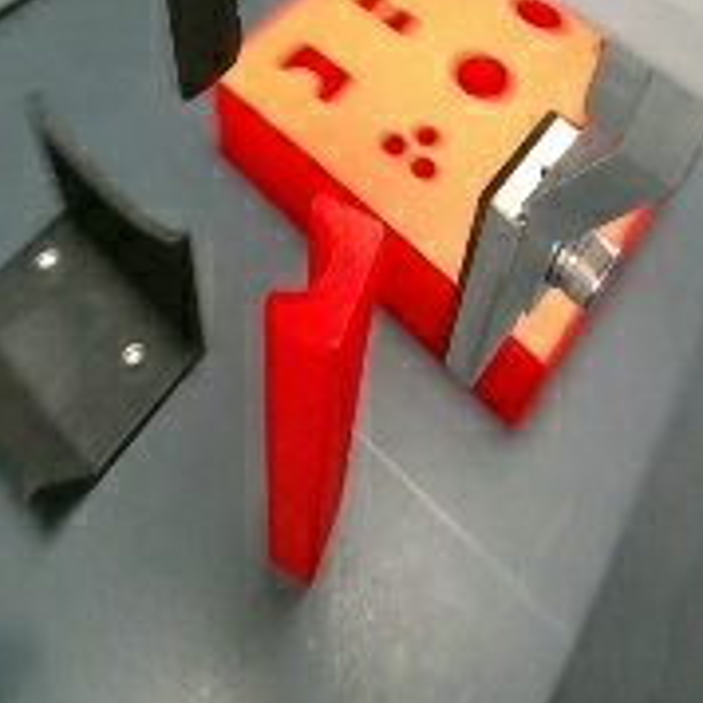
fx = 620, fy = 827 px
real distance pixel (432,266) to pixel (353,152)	7 cm
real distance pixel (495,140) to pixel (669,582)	19 cm
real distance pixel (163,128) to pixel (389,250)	18 cm
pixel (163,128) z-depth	41 cm
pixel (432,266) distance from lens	31 cm
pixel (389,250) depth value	33 cm
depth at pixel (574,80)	38 cm
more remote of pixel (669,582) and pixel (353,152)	Pixel (353,152)
